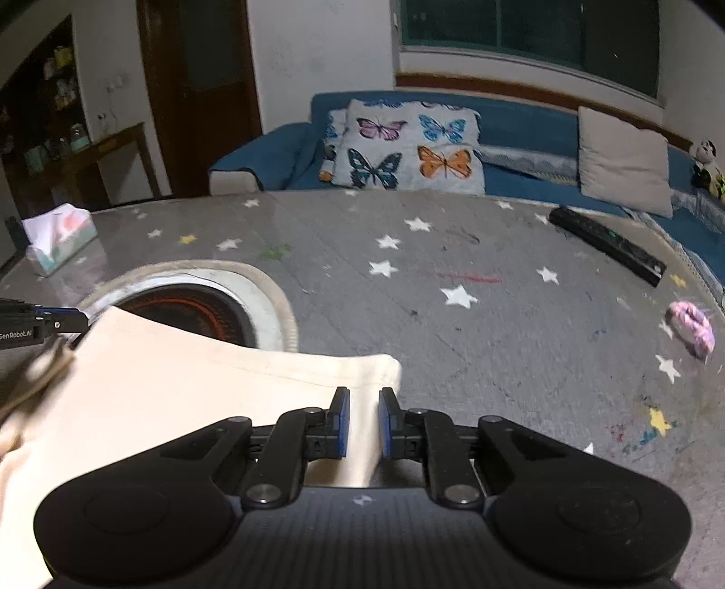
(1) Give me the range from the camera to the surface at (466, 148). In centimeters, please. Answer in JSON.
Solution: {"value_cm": 124.7}
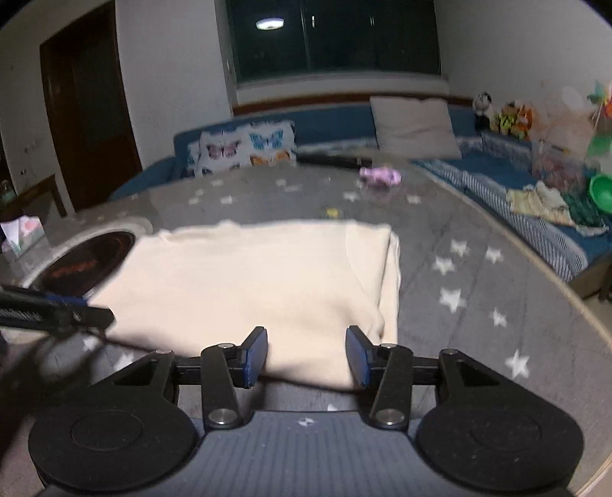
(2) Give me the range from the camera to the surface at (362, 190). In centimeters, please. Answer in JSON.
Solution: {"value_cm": 41.6}
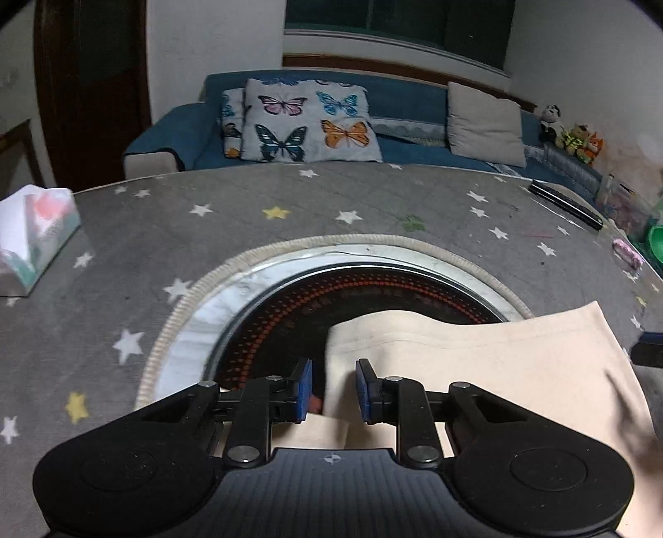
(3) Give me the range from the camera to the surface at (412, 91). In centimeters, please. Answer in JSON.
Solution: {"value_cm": 146.8}
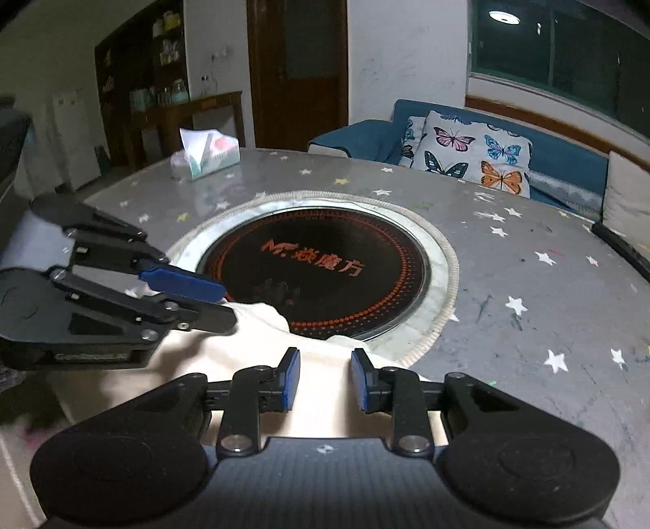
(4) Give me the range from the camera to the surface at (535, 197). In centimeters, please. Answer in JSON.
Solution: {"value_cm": 126.5}
